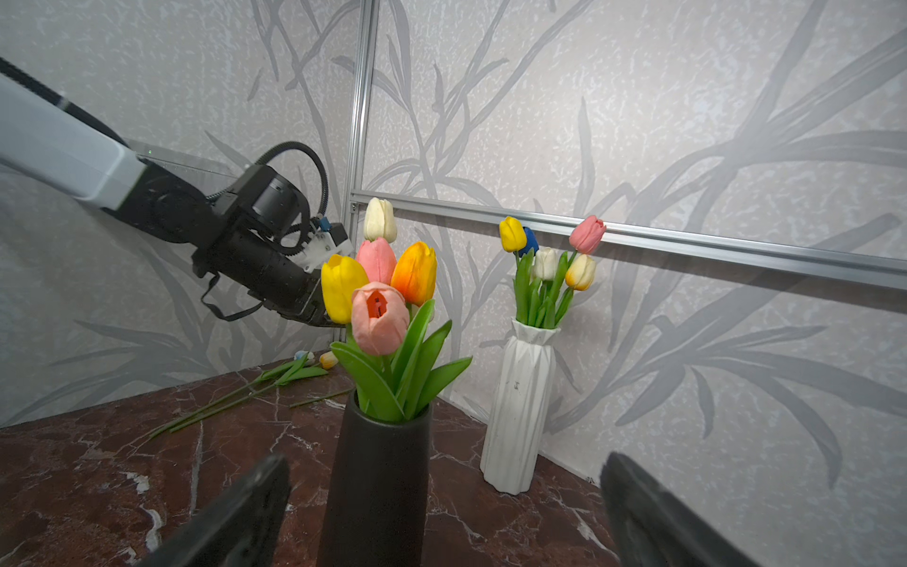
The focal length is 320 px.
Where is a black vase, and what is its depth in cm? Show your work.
Location: (373, 528)
Edge pixels: (330, 478), (427, 490)
Size in the image = √((427 − 330)² + (490 − 478)²) = 98 px
Real size ≈ 7.8 cm
Distance = focal length × real size ÷ size in the image = 320 × 7.8 ÷ 98 = 25.5 cm
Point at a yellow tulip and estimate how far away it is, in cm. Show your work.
Location: (345, 276)
Edge pixels: (327, 311), (353, 258)
Size in the image = √((353 − 327)² + (311 − 258)²) = 59 px
Real size ≈ 3.7 cm
Distance = focal length × real size ÷ size in the image = 320 × 3.7 ÷ 59 = 20.1 cm
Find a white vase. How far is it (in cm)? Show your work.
Location: (527, 367)
Edge pixels: (501, 491), (537, 327)
Size in the image = √((537 − 501)² + (491 − 327)²) = 168 px
Real size ≈ 24.1 cm
Distance = focal length × real size ÷ size in the image = 320 × 24.1 ÷ 168 = 45.9 cm
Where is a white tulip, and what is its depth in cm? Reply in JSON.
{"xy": [379, 211], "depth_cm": 29.1}
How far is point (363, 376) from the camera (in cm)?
20.9
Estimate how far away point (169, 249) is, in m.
0.615
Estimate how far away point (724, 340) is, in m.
0.459
